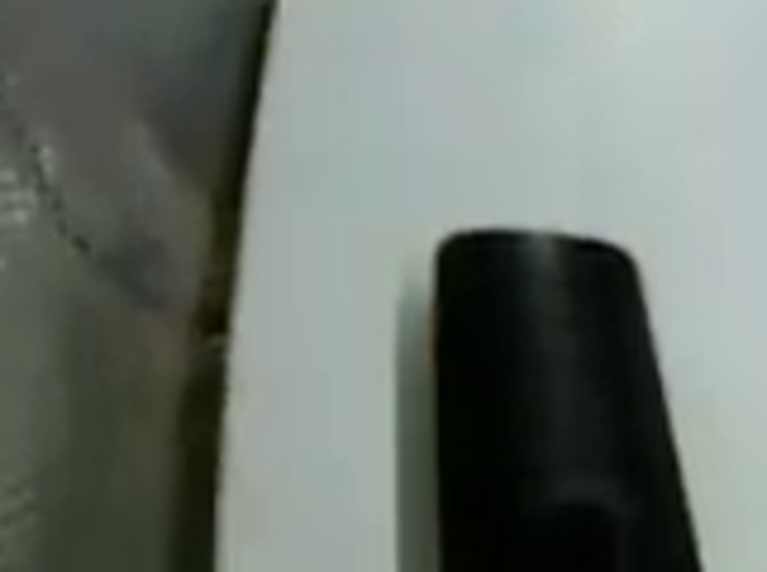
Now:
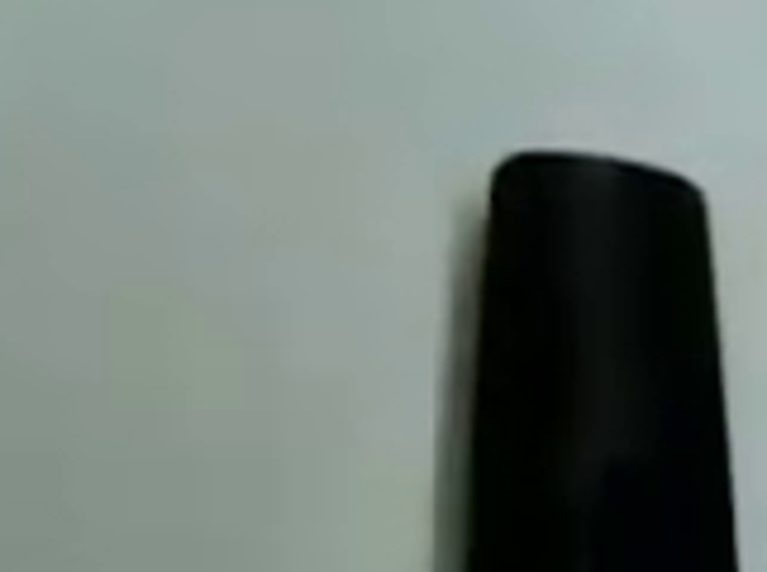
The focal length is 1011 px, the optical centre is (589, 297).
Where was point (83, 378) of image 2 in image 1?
out of view
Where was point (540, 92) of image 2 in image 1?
out of view
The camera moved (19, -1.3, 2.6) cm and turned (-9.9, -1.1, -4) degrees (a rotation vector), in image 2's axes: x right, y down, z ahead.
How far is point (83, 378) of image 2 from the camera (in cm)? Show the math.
Same point in image 1: out of view, so can't triangulate
Depth by eye: about 14.9 cm
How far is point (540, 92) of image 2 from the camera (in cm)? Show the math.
Same point in image 1: out of view, so can't triangulate
Depth by eye: about 18.9 cm
